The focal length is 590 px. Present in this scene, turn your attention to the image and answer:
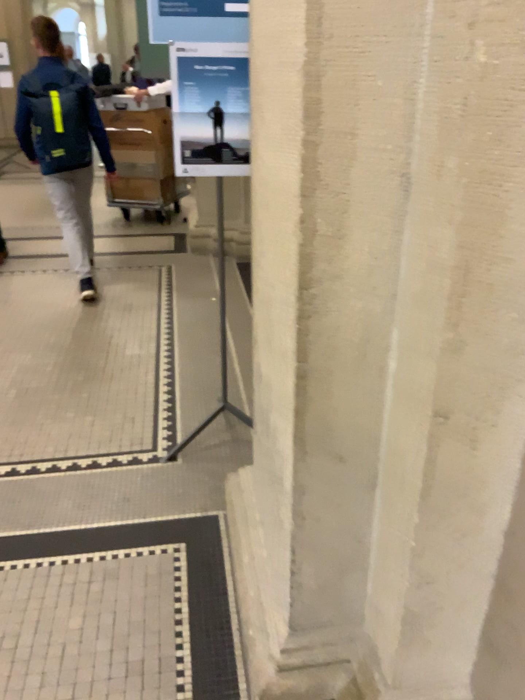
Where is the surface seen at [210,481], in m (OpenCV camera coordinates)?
(-0.21, 0.52, 2.29)

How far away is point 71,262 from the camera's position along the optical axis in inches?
163

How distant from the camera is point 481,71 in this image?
28.5 inches

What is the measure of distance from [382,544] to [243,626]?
1.90ft

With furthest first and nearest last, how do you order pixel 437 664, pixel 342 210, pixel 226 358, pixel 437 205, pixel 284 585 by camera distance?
pixel 226 358 > pixel 284 585 > pixel 437 664 > pixel 342 210 > pixel 437 205

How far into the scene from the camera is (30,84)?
367 centimetres

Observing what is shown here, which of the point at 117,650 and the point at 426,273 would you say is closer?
the point at 426,273

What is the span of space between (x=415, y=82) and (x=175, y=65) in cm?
130

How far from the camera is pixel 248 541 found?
168 centimetres

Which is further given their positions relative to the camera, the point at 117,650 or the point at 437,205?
the point at 117,650

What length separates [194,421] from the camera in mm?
2654

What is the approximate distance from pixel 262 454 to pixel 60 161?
2.80m

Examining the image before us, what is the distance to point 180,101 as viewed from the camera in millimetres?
1990

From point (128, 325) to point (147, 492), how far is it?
5.31 ft

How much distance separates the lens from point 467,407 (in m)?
0.93

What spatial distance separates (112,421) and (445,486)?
1954 mm

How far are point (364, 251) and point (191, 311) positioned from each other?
293cm

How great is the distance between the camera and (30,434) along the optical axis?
2568 millimetres

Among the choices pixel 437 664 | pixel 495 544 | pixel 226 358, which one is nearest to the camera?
pixel 495 544

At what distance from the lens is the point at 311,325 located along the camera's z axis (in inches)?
40.6

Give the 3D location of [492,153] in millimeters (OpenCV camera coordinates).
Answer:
(299, -255, 767)

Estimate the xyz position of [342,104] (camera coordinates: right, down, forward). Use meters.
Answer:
(0.12, -0.36, 0.88)

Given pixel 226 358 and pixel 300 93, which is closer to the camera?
pixel 300 93
